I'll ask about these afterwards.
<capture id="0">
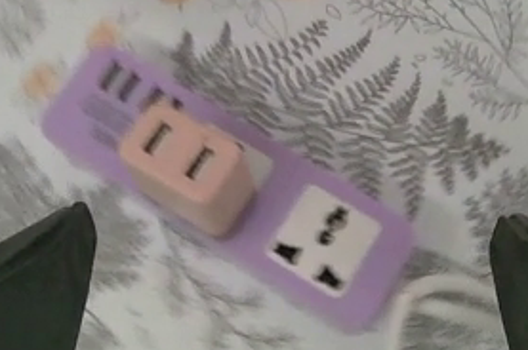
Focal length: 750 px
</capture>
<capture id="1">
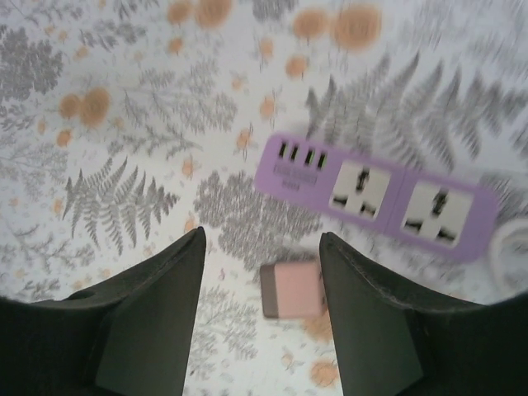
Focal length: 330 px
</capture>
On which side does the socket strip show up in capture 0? left
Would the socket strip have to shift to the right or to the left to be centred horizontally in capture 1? left
